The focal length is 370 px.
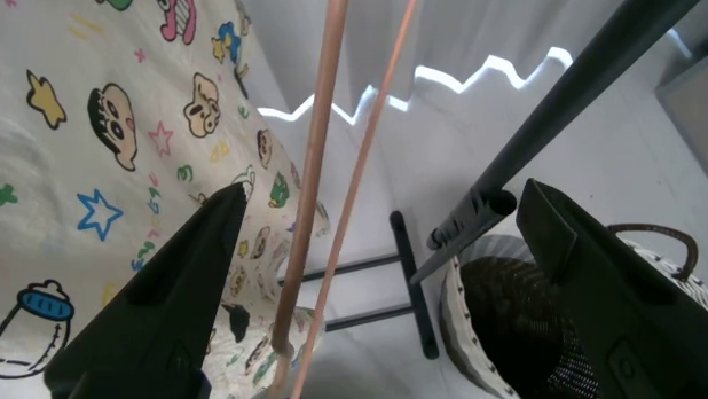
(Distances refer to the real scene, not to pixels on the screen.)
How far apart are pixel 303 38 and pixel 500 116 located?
2.189 feet

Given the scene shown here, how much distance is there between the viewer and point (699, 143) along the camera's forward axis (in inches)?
42.73

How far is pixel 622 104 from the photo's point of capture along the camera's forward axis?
3.855ft

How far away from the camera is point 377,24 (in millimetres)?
866

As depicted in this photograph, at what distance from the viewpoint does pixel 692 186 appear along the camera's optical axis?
1083 mm

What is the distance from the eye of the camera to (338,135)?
113.5cm

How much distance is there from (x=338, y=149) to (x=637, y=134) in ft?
3.075

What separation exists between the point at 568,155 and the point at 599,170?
10.1 centimetres

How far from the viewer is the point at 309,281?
100.8 cm

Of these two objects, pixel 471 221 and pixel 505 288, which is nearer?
pixel 471 221

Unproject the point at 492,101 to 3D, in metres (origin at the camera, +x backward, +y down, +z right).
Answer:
(-1.178, -0.314, 0.440)

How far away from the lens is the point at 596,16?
1023 mm

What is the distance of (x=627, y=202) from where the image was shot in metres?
1.088

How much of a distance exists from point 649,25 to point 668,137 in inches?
51.56

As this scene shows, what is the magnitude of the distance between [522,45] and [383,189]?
600 mm

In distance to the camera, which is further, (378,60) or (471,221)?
(378,60)

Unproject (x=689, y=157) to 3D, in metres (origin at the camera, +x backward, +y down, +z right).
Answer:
(-1.110, -0.127, 1.022)

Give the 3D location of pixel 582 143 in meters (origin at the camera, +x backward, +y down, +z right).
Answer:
(-1.141, -0.173, 0.711)

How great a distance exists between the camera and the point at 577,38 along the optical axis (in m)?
1.105

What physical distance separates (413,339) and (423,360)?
5.5 cm

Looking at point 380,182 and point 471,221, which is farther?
point 380,182
